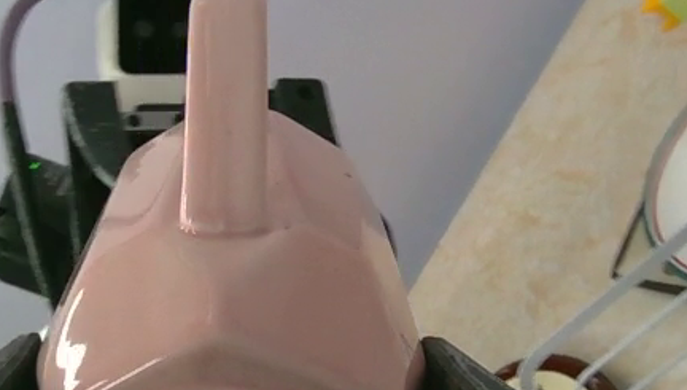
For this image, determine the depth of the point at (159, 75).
30.5 centimetres
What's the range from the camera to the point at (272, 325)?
10.2 centimetres
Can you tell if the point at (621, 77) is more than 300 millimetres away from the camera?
Yes
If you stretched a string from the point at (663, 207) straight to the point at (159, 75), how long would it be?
38.0 centimetres
